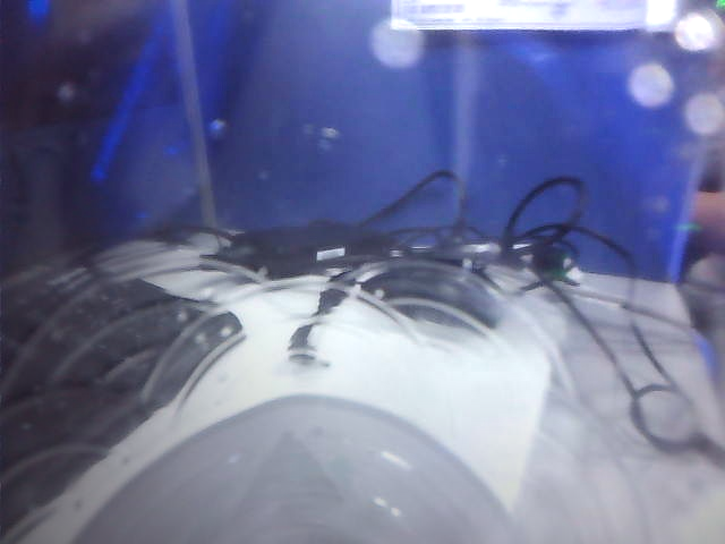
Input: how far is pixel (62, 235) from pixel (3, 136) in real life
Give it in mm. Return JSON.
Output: {"result_mm": 103}
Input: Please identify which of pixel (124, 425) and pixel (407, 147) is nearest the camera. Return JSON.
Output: {"result": "pixel (124, 425)"}
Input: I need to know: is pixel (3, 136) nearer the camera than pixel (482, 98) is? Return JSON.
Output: {"result": true}
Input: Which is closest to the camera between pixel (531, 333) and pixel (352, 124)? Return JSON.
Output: {"result": "pixel (531, 333)"}
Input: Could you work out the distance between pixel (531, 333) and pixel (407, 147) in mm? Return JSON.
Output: {"result_mm": 309}
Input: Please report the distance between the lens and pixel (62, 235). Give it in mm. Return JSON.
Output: {"result_mm": 505}
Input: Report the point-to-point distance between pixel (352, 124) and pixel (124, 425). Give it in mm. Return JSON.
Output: {"result_mm": 437}
